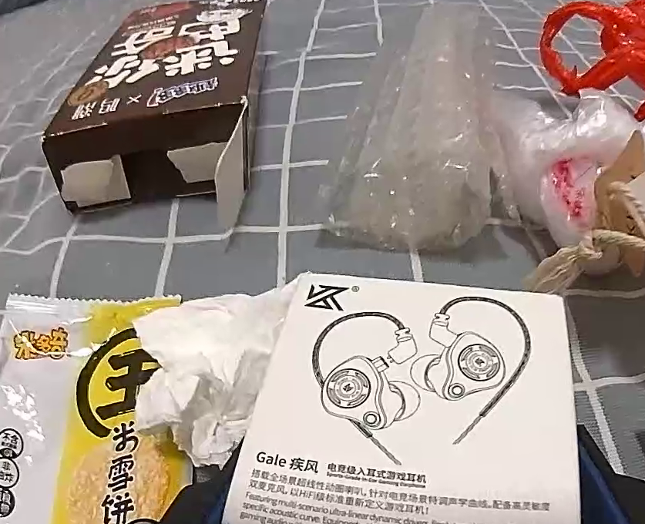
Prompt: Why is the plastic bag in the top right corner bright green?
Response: It's actually red.

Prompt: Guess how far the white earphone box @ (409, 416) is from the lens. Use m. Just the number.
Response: 0.092

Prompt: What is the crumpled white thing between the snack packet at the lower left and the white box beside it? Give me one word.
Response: Tissue

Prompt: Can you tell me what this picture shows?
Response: A boxed pair of earphones, a snack packet, a crumpled tissue, an open dark brown carton, bubble wrap and some plastic bags are spread out on grey fabric with white grid lines.

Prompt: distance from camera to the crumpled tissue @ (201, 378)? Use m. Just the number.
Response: 0.117

